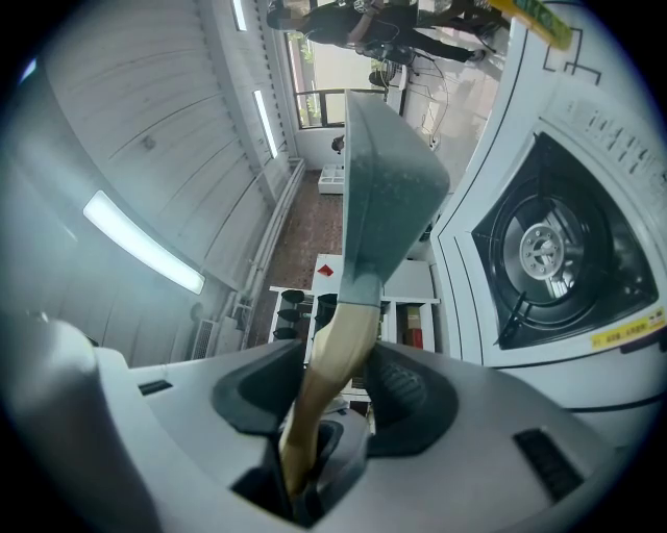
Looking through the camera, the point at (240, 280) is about 2.43 m away.
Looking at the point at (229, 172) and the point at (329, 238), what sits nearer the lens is the point at (229, 172).
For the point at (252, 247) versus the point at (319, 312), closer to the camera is the point at (319, 312).
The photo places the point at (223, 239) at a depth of 2.00 m.
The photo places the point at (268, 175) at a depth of 2.90 m.
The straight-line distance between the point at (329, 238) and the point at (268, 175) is 1.90 m.
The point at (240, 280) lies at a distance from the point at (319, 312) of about 1.60 m.
